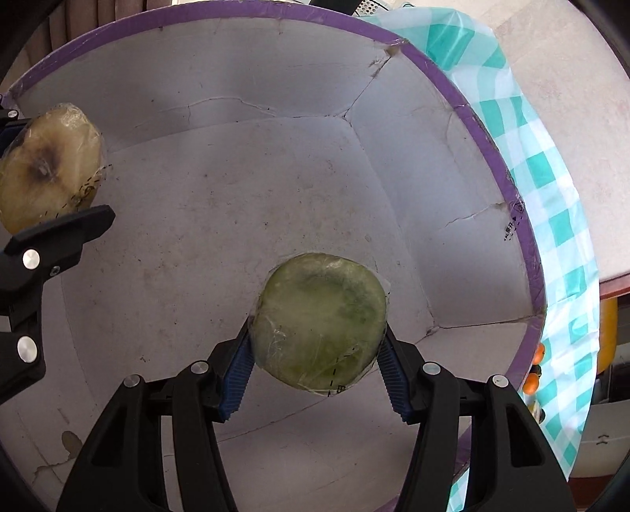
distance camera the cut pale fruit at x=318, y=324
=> About 3.8 inches.
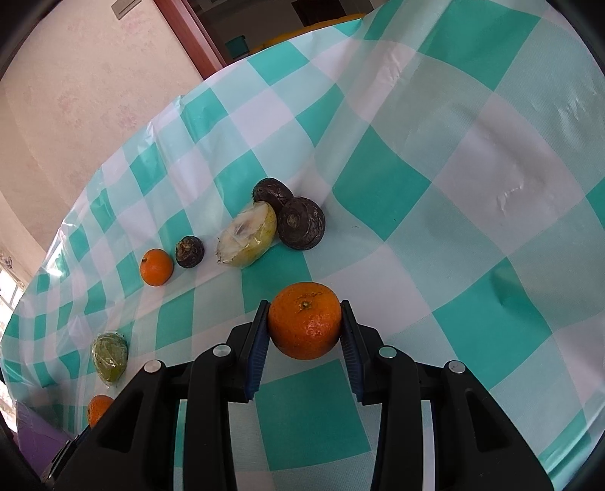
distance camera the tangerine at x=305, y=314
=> About 3.8 inches.
